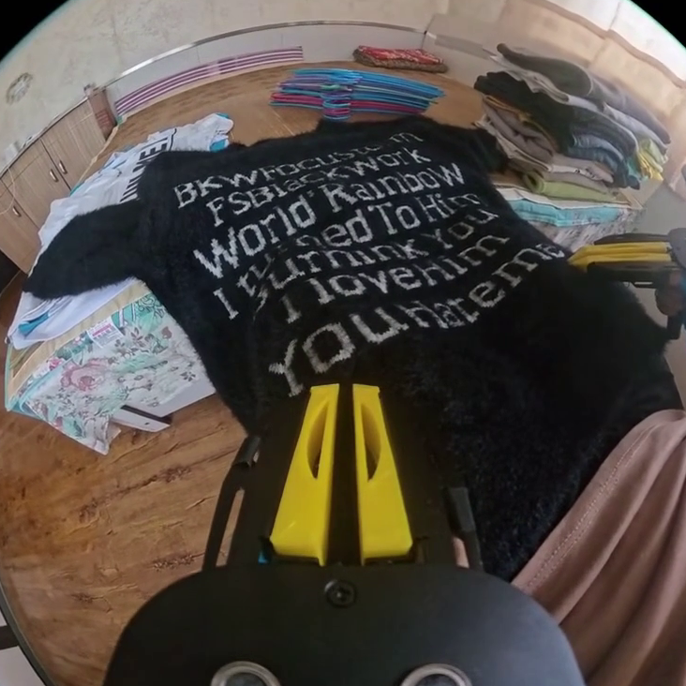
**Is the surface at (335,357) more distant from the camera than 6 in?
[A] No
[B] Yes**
[B] Yes

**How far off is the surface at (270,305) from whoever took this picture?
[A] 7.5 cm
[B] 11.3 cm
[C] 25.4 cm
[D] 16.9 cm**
[C] 25.4 cm

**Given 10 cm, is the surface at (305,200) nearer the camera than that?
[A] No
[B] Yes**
[A] No

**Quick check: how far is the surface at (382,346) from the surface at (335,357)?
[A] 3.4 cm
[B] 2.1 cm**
[A] 3.4 cm

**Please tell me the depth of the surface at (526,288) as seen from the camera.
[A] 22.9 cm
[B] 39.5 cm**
[A] 22.9 cm

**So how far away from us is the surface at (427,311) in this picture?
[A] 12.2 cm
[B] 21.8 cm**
[B] 21.8 cm

